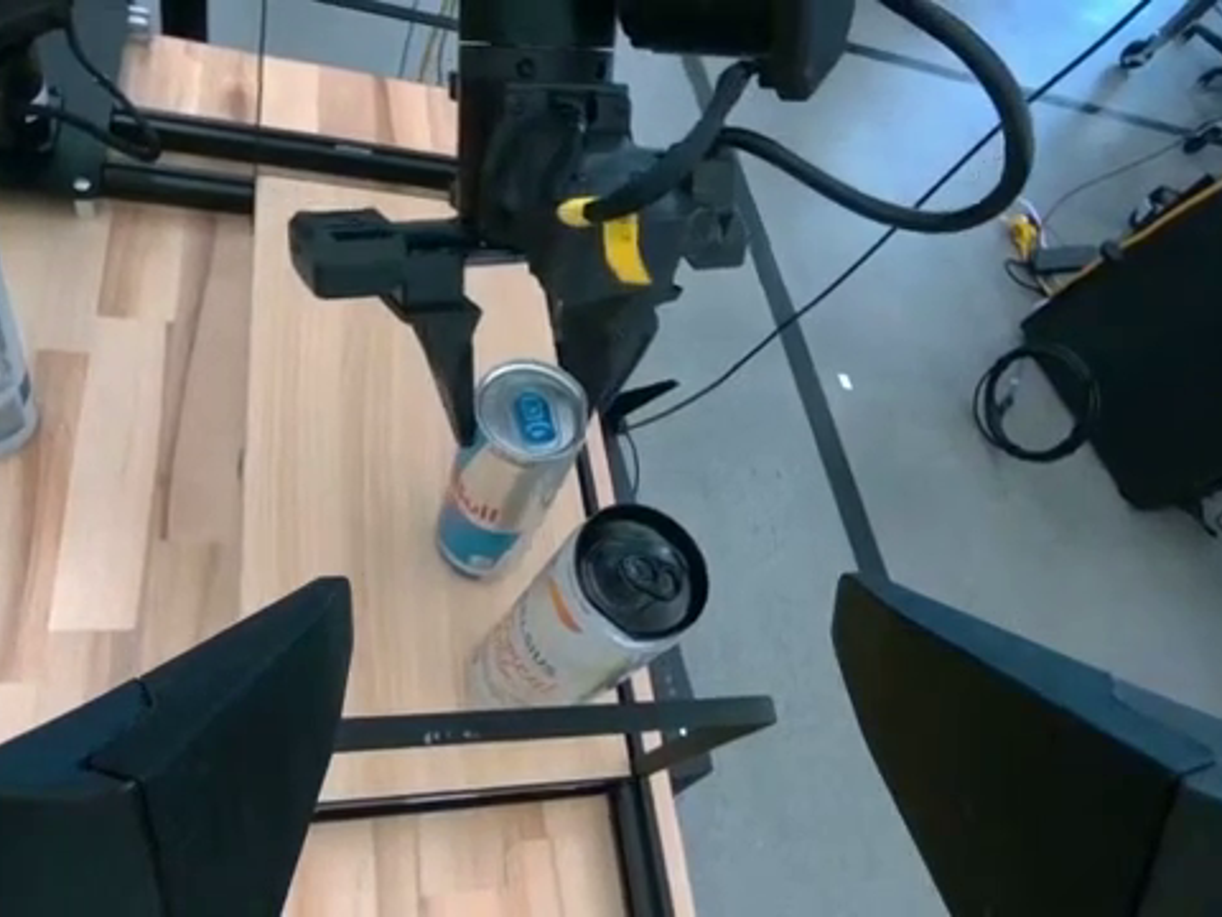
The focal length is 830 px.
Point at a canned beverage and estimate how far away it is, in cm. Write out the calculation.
Position in the image: (512, 467)
Edge pixels: (459, 455), (558, 486)
Size in the image = √((558 − 459)² + (486 − 455)²) = 104 px
Actual size ≈ 4.7 cm
Depth = focal length × actual size ÷ size in the image = 830 × 4.7 ÷ 104 = 37.5 cm
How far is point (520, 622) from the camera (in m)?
0.347
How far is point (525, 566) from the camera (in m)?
0.472
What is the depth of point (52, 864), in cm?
5.0
